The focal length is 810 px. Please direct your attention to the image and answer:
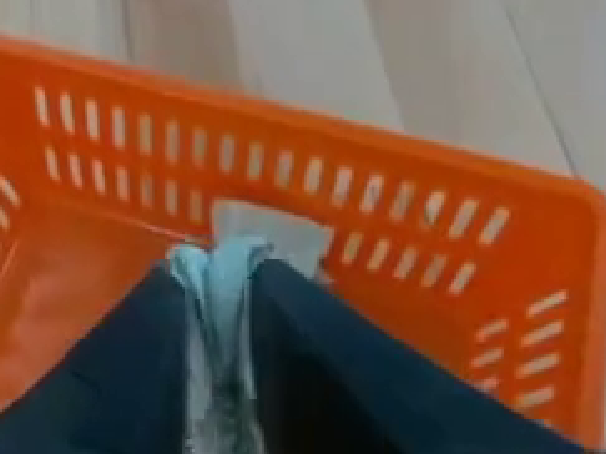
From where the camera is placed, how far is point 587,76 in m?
0.265

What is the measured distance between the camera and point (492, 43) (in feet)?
0.877

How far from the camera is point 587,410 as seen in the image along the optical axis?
0.163 m

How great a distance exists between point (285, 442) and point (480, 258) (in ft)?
0.407

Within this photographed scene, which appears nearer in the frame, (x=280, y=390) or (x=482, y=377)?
(x=280, y=390)

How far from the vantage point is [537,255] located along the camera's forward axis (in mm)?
193

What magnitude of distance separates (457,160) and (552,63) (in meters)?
0.101

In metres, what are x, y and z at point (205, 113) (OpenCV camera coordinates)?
(-0.023, -0.026, 0.185)

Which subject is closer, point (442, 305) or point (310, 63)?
point (442, 305)

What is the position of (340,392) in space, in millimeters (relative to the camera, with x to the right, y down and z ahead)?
(3, 14, 74)

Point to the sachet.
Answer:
[218, 280]

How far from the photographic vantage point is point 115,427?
2.41 inches

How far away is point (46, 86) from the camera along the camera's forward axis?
18.8 centimetres

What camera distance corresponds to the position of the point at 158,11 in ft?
0.858

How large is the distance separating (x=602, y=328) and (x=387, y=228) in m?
0.054

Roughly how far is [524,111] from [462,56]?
0.026 meters

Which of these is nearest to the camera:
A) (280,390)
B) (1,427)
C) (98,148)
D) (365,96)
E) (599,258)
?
(1,427)

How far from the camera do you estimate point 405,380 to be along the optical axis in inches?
2.95
